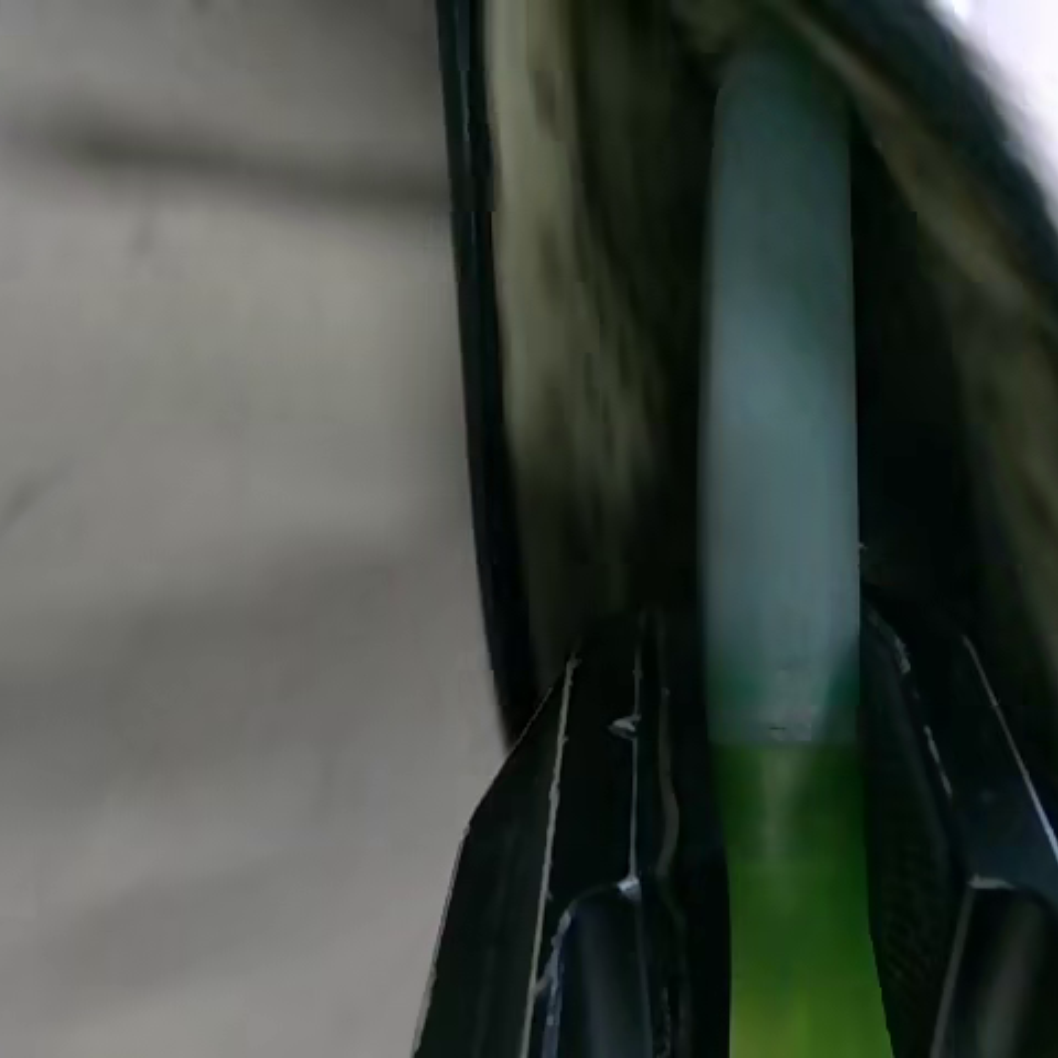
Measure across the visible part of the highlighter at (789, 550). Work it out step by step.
Physical span ≈ 1.5 cm
Edges: (699, 554), (858, 547)
Span in the image = √((858 − 699)² + (554 − 547)²) = 159 px
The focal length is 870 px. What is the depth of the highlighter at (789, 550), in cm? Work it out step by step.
Distance from the camera = focal length × physical span / span in the image = 870 × 1.5 / 159 = 8.2 cm
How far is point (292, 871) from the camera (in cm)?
11.1
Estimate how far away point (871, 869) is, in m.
0.075
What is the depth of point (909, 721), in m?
0.068
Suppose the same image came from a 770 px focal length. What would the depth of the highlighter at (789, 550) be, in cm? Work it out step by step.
Distance from the camera = focal length × physical span / span in the image = 770 × 1.5 / 159 = 7.3 cm
